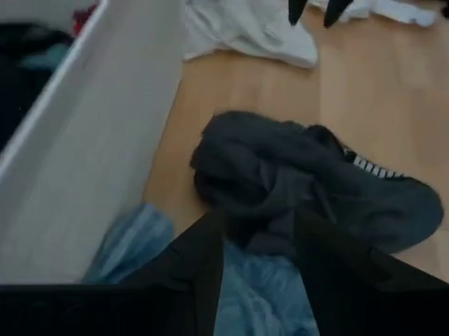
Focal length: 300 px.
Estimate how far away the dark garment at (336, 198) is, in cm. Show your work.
Physical size ≈ 26.0 cm
Edges: (195, 171), (441, 219)
Apparent size = √((441 - 195)² + (219 - 171)²) = 251 px
Distance from the camera = focal length × physical size / apparent size = 300 × 26.0 / 251 = 31.1 cm
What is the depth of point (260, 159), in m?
0.299
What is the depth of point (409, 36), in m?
0.522
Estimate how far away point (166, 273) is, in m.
0.061
